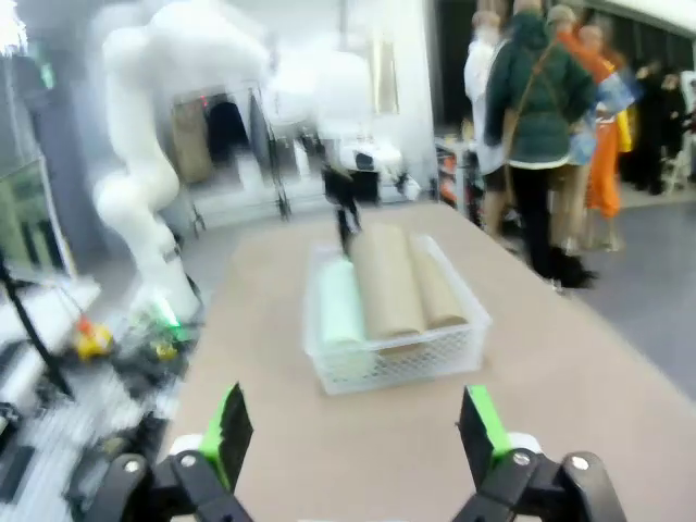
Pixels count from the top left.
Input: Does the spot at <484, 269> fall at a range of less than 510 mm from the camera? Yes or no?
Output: no
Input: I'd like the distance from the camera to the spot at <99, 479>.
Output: 464 mm
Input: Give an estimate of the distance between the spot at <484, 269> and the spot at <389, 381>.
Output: 343 mm
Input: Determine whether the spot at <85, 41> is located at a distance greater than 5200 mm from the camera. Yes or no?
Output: no
